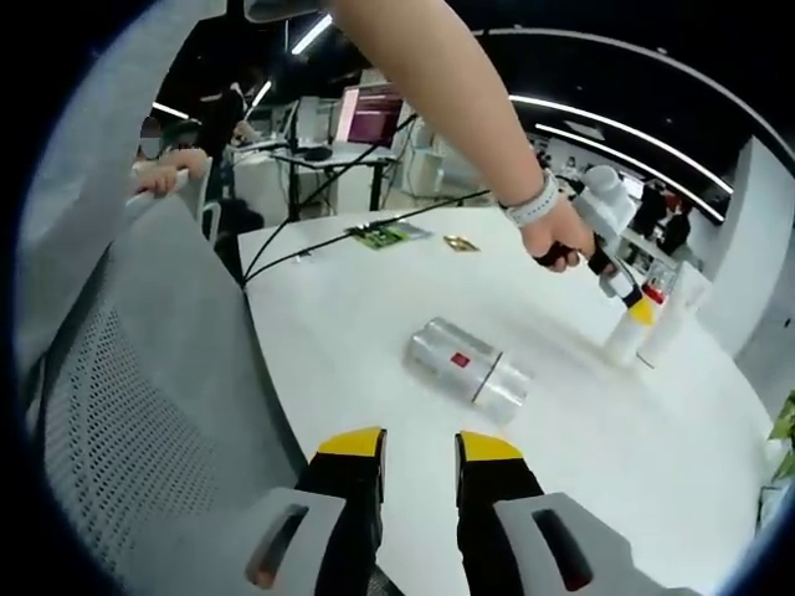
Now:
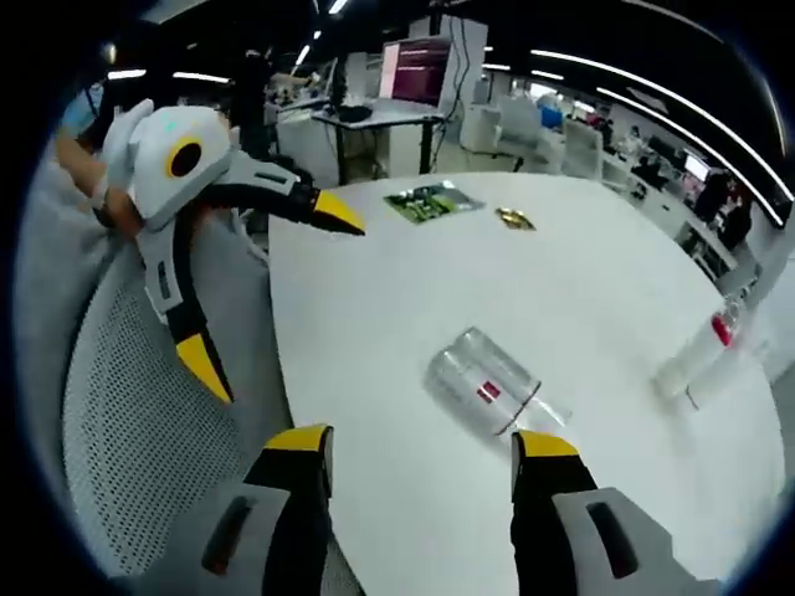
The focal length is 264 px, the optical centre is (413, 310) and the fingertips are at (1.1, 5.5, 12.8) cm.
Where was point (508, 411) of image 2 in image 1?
[479, 375]
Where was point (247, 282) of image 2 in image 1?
[225, 300]
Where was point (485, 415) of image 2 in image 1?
[458, 382]
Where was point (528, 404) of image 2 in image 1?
[496, 368]
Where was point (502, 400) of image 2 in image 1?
[472, 366]
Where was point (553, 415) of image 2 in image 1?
[519, 375]
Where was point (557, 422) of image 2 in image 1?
[523, 381]
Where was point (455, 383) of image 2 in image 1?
[428, 358]
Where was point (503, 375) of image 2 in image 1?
[469, 349]
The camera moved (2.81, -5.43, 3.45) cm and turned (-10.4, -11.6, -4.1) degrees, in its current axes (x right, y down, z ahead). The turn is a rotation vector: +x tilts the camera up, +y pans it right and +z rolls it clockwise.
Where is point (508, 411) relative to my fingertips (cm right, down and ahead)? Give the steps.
Same point in image 1: (479, 375)
Lens distortion: too large to triangulate
Depth by eye ≈ 18.0 cm
Right of the camera ≈ 7.2 cm
Down from the camera ≈ 7.6 cm
From the fingertips = (right, down, depth) - fingertips = (7.2, 7.6, 18.0) - (1.1, 5.5, 12.8) = (6.1, 2.1, 5.2) cm
Between the fingers? no
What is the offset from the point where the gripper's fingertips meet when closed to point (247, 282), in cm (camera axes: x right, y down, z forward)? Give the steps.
Same point in image 1: (225, 300)
Lens distortion: too large to triangulate
Depth by eye ≈ 26.0 cm
Right of the camera ≈ -19.2 cm
Down from the camera ≈ -3.3 cm
From the fingertips = (right, down, depth) - fingertips = (-19.2, -3.3, 26.0) - (1.1, 5.5, 12.8) = (-20.3, -8.8, 13.2) cm
Between the fingers? no
